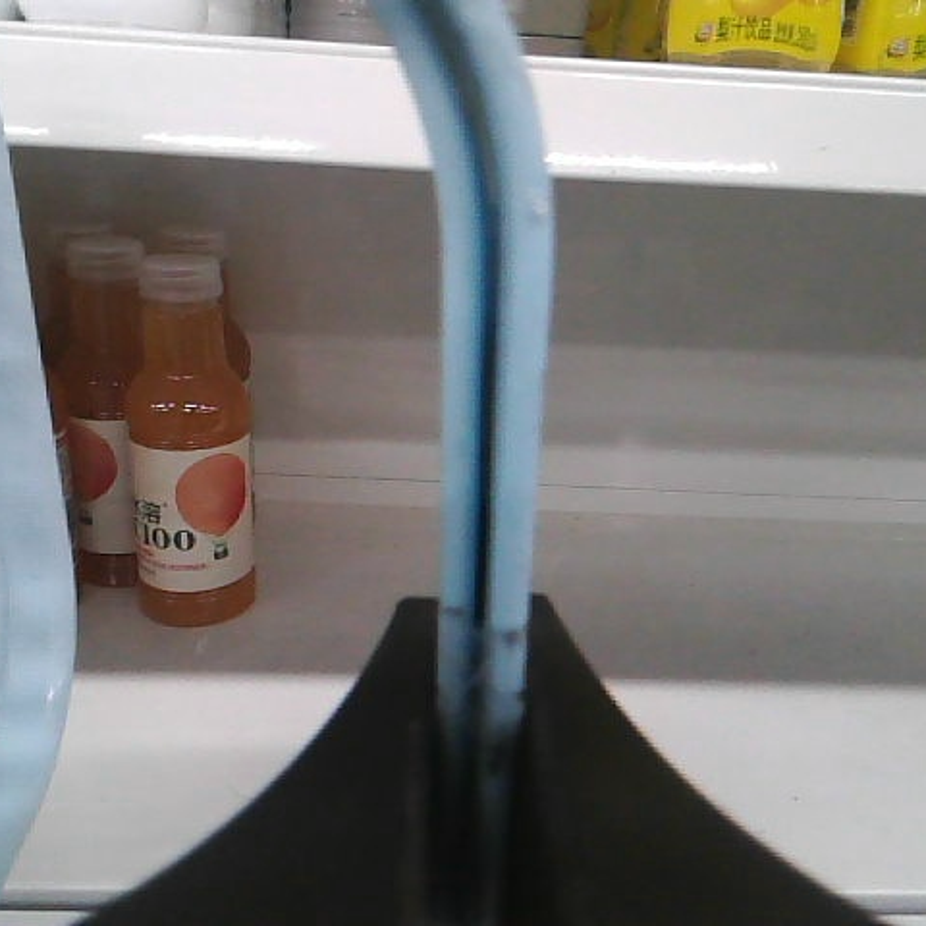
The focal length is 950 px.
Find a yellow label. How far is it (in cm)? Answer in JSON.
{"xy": [795, 33], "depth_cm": 33.9}
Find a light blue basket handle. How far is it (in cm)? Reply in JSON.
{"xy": [460, 53], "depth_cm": 8.0}
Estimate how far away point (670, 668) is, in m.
0.498
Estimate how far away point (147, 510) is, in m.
0.486
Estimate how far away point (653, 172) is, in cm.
27.1
